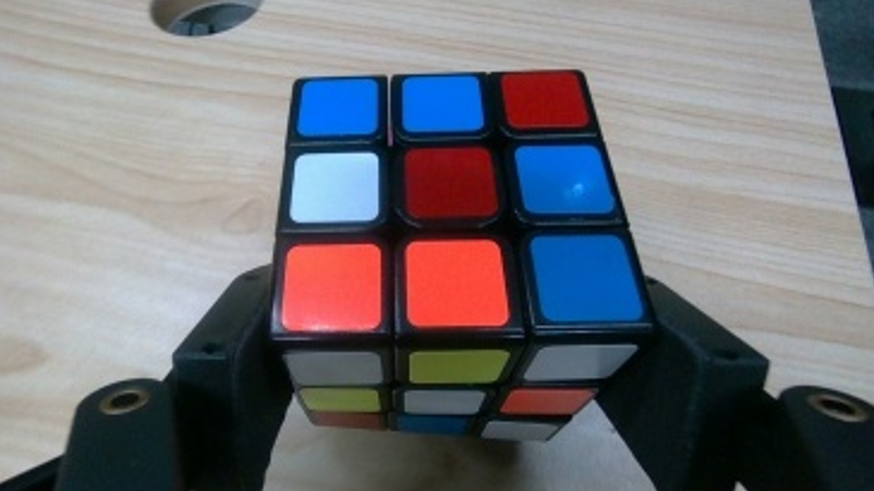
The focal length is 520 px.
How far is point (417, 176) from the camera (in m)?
0.077
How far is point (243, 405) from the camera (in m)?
0.067
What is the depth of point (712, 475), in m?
0.068
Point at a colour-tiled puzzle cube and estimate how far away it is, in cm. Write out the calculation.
Pixel: (463, 307)
Edges: (276, 263), (633, 252)
Size in pixels = sqrt((633 - 276)^2 + (263 - 252)^2) = 357 px
Actual size ≈ 4.9 cm
Distance = focal length * actual size / size in pixels = 520 * 4.9 / 357 = 7.1 cm
